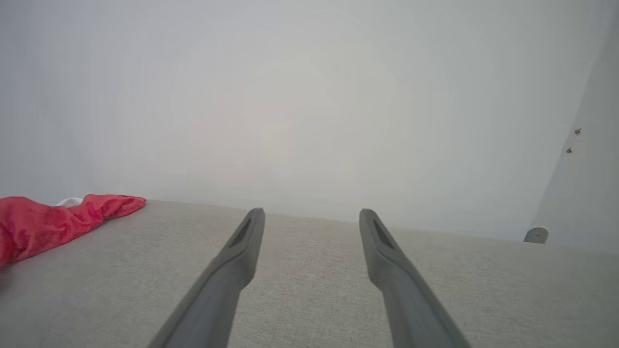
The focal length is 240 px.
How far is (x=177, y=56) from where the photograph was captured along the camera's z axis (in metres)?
0.518

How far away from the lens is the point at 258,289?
271 millimetres

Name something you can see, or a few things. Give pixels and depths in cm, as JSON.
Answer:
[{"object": "garment", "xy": [44, 220], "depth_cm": 36.6}]

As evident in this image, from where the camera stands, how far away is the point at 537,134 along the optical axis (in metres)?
0.412

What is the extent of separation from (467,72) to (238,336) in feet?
1.674

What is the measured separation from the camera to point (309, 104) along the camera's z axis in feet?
1.616

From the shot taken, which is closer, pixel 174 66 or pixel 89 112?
pixel 174 66

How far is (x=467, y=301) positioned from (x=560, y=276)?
0.134 m

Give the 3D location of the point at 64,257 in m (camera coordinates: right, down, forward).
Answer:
(-0.375, 0.101, 0.346)

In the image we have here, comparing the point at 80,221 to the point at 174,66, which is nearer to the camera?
the point at 80,221

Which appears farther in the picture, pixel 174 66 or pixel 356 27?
pixel 174 66

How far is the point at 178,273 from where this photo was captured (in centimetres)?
30.2

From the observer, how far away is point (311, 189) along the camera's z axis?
0.569m

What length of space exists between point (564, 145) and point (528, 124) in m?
0.118

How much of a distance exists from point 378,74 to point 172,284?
1.526 ft

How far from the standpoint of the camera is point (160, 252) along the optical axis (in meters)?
0.347

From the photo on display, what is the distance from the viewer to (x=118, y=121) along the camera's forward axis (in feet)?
2.074

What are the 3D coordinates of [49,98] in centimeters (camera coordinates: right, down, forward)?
(-77.3, -27.2, 66.3)
